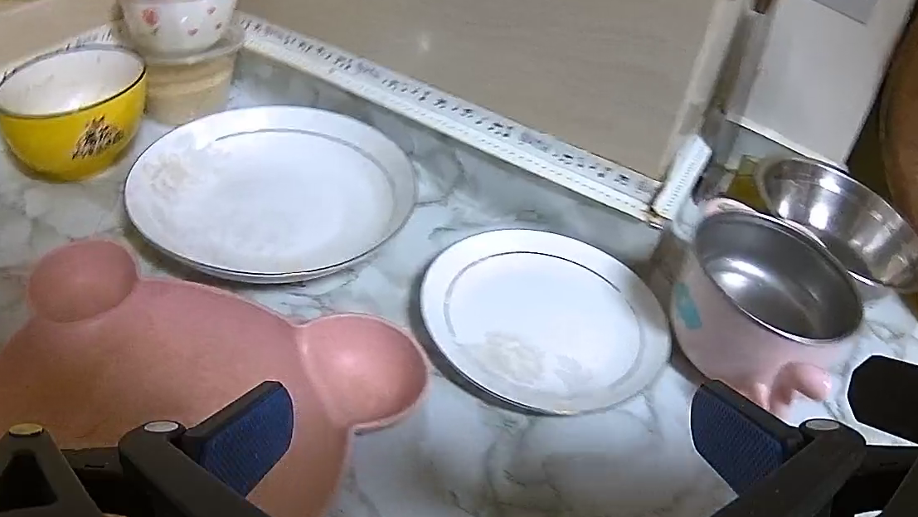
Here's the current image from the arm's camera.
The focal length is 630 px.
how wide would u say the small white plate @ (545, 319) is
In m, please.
0.157 m.
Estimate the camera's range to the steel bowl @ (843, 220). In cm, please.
52.7 cm.
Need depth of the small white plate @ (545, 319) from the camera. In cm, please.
39.1 cm.
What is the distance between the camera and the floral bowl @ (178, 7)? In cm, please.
41.6 cm.
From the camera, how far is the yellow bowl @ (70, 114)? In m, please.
0.349 m.
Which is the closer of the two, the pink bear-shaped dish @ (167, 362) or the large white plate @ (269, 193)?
The pink bear-shaped dish.
